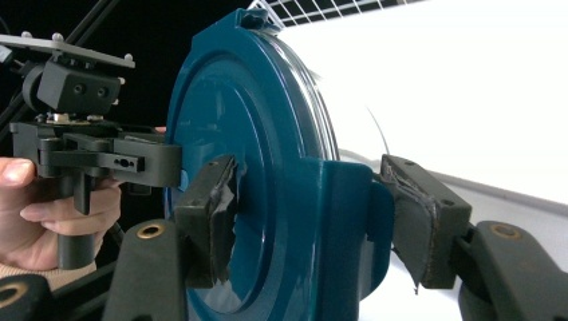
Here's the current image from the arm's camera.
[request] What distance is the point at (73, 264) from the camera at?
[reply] about 8.7 inches
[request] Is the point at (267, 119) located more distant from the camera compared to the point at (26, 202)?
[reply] nope
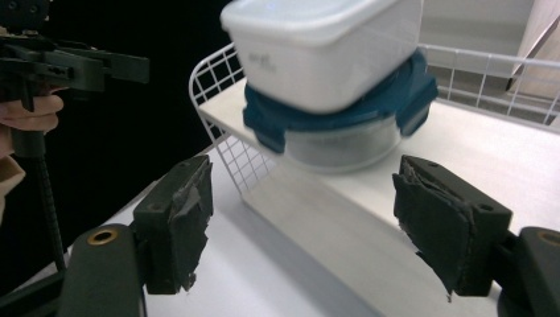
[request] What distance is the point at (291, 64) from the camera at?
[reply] about 7.1 inches
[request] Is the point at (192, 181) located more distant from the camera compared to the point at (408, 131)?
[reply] nope
